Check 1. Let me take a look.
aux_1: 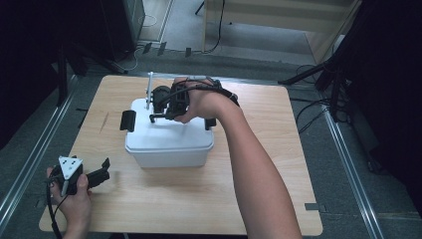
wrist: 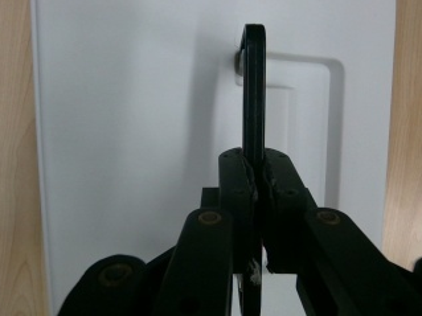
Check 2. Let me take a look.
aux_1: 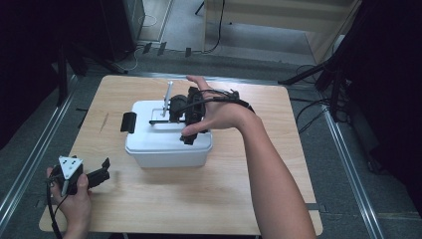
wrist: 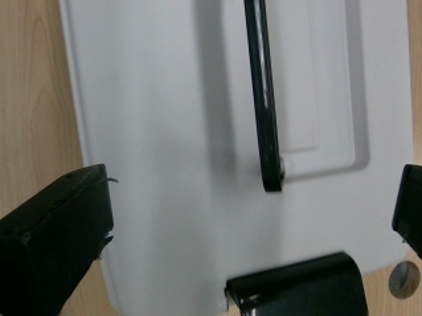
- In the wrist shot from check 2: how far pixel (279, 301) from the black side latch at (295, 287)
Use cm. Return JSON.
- {"value_cm": 1.0}
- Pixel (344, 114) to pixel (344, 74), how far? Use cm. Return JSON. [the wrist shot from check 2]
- {"value_cm": 2.3}
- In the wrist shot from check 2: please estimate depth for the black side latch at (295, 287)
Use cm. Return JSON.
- {"value_cm": 13.6}
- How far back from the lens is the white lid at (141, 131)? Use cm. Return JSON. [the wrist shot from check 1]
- {"value_cm": 22.0}
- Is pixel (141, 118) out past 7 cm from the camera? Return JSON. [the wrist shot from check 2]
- {"value": true}
